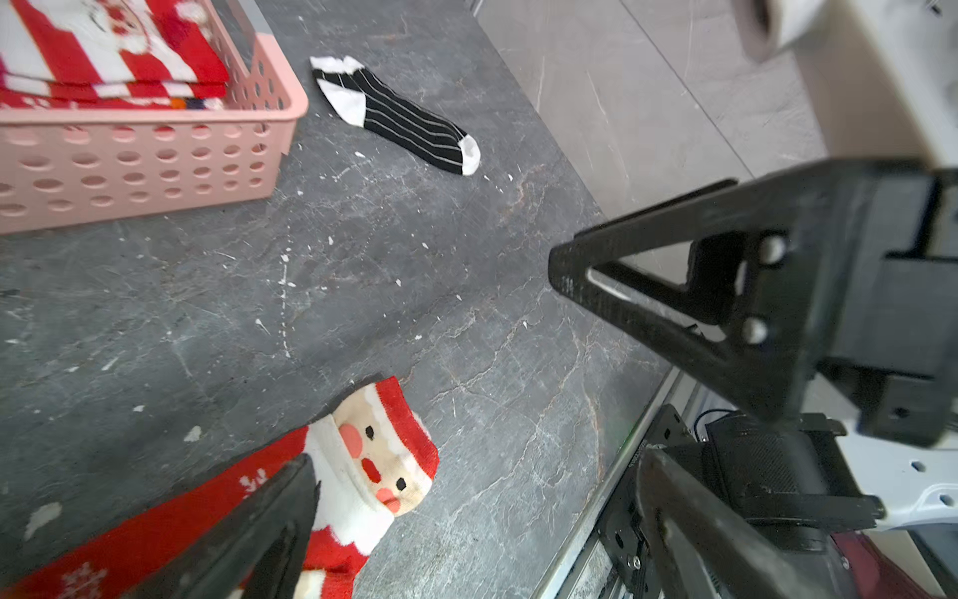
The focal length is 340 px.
Which way to the basket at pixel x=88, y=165 from the tool tip, left or right?
left
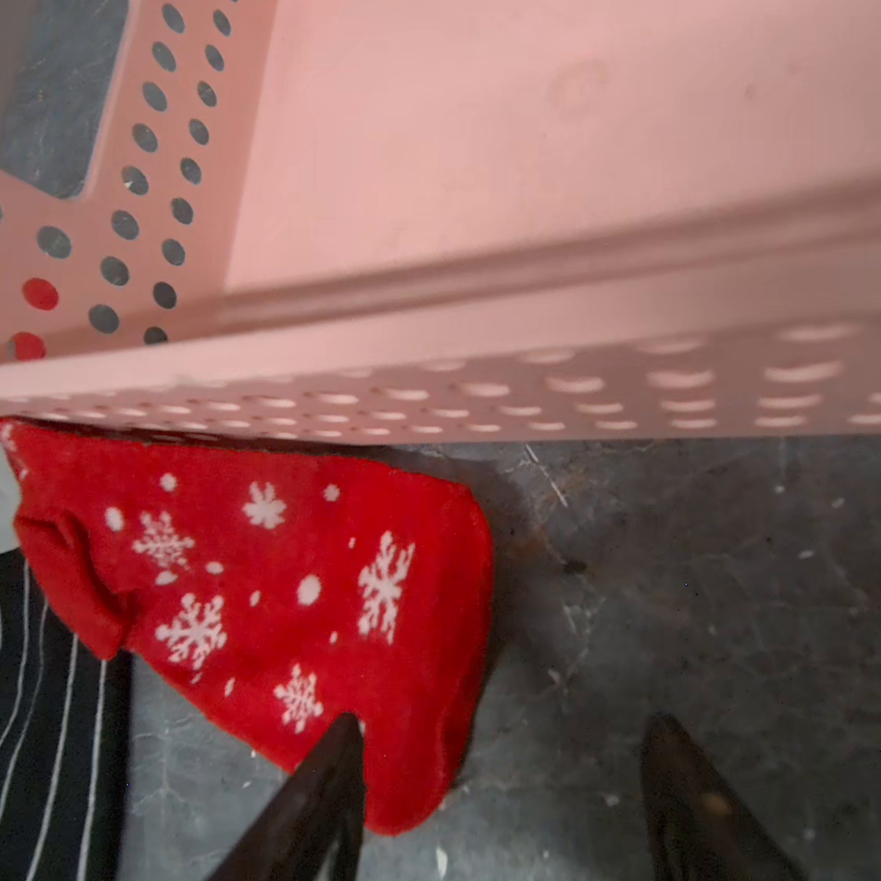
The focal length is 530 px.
Which way to the black striped sock at pixel x=39, y=842 from the tool tip, left or right?
left
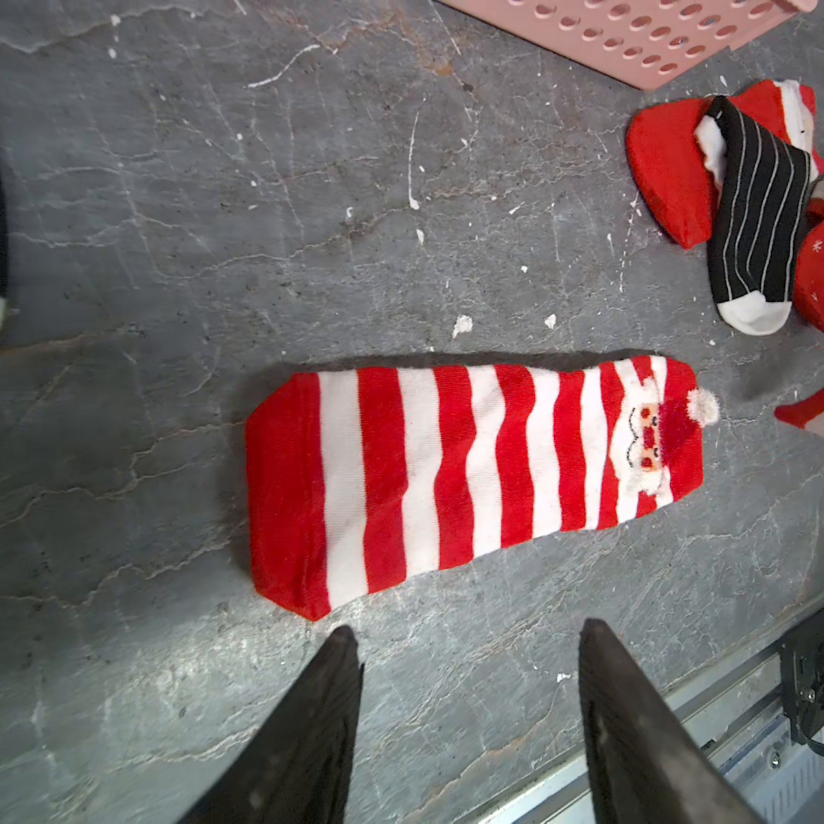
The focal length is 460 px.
Which way to the striped Santa sock at pixel x=408, y=470 from the tool tip, left or right?
left
